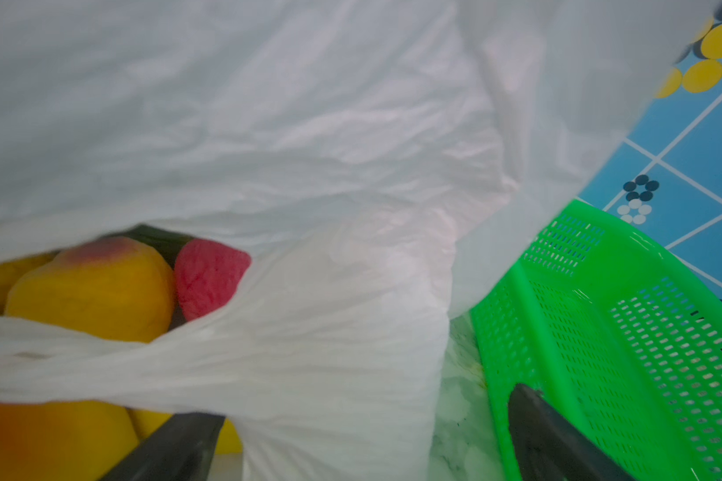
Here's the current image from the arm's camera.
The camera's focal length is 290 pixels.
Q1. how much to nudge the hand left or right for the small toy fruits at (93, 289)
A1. 13.3 centimeters left or so.

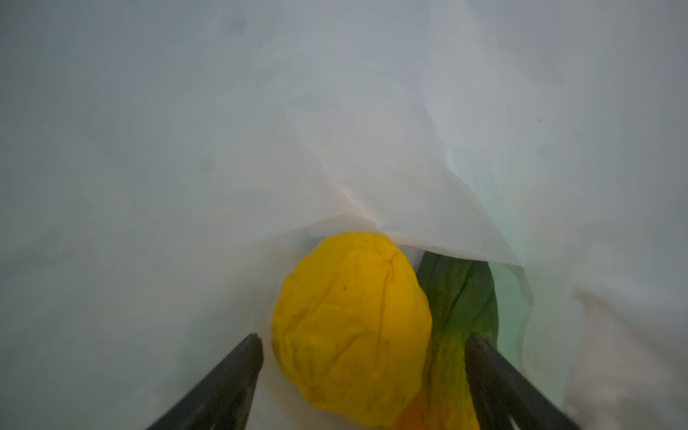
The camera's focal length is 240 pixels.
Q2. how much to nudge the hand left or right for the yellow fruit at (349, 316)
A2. 0.4 centimeters left or so.

